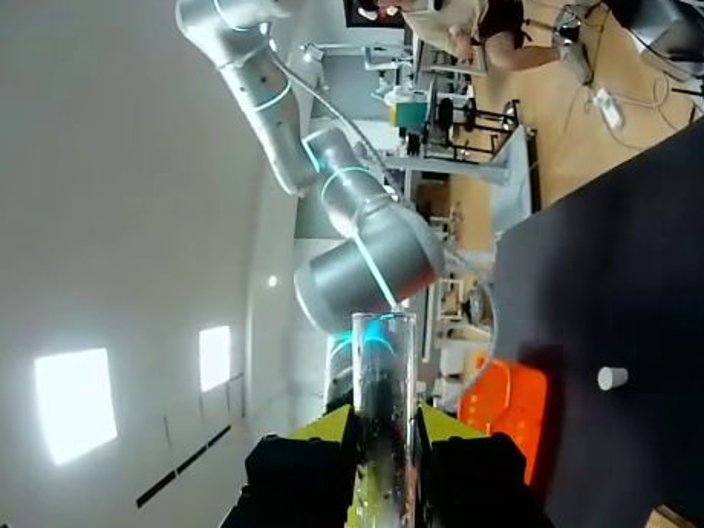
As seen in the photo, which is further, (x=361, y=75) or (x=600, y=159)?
(x=361, y=75)

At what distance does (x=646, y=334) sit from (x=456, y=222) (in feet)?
14.047

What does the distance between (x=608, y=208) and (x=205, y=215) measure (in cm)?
309.9

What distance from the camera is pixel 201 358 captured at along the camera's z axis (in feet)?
9.049

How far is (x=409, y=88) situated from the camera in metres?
3.889

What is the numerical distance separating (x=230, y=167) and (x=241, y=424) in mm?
2995

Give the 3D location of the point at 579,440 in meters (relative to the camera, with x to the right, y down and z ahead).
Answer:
(0.253, 0.197, 0.260)

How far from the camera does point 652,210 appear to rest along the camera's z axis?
0.191m

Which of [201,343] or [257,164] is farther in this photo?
[257,164]

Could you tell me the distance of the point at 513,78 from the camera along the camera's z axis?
2187 millimetres

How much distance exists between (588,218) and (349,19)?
679.8 cm

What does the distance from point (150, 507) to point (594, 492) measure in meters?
2.738

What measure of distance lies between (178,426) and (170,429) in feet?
0.366

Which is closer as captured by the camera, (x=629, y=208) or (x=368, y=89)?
(x=629, y=208)

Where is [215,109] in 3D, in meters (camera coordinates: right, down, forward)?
(-1.343, -1.498, 2.690)

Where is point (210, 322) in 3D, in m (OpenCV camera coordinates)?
(-1.418, 0.553, 2.987)

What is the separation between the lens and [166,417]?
2.087 m

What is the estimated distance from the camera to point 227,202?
3259mm

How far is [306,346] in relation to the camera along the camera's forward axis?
513.7 cm

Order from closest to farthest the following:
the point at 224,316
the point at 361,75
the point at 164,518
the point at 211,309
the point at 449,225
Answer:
the point at 164,518 → the point at 211,309 → the point at 224,316 → the point at 449,225 → the point at 361,75

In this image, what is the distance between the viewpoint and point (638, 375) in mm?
191

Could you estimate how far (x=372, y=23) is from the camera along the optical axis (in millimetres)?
5022

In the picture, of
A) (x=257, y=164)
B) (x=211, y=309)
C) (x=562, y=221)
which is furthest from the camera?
(x=257, y=164)
